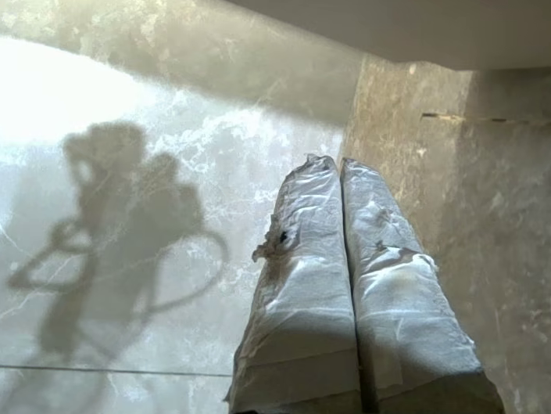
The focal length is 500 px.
> Need the farther of pixel (516, 248) and pixel (84, 73) from the camera.
[a] pixel (84, 73) [b] pixel (516, 248)
[a]
> How far off is pixel (496, 112) from whoever took this picture?
[a] 0.24 metres [b] 1.18 metres [c] 0.40 metres [d] 0.69 metres
[c]
> Given pixel (505, 58) and pixel (237, 34), return the one farther from the camera.
[a] pixel (237, 34) [b] pixel (505, 58)
[a]
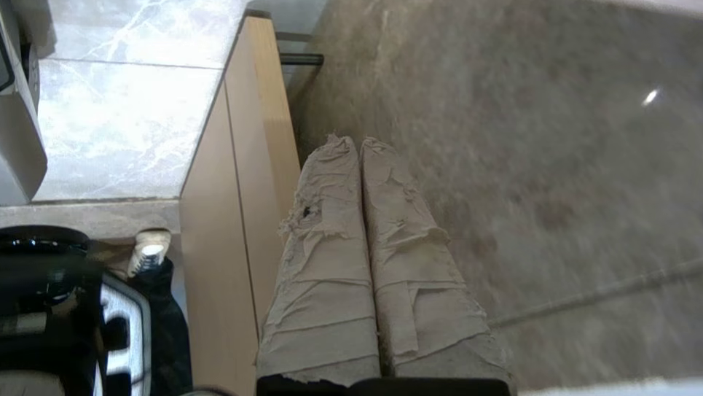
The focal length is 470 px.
> Need the farther of pixel (112, 90) and pixel (548, 217) from the camera.
[a] pixel (548, 217) [b] pixel (112, 90)
[b]
> How far off is pixel (545, 30) from whoever took this picture?
[a] 0.37 metres [b] 0.76 metres
[a]
> Given pixel (503, 79) and pixel (291, 164), return the one farther from the camera.
[a] pixel (291, 164) [b] pixel (503, 79)
[a]
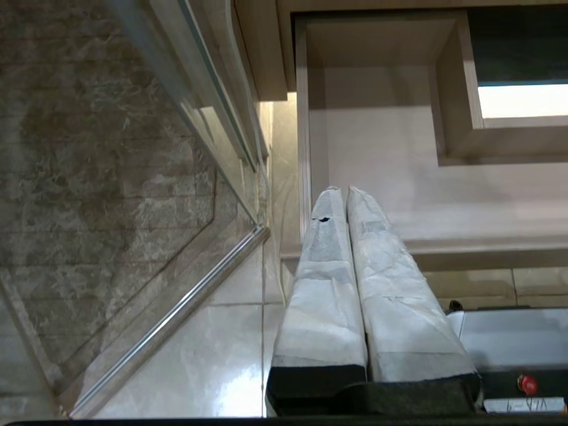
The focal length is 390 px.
> How far off is pixel (264, 241) from whoever took this picture?
[a] 0.94 metres [b] 0.45 metres
[a]
> Given pixel (382, 57) and pixel (236, 335), return the one farther from the camera.
[a] pixel (236, 335) [b] pixel (382, 57)
[a]
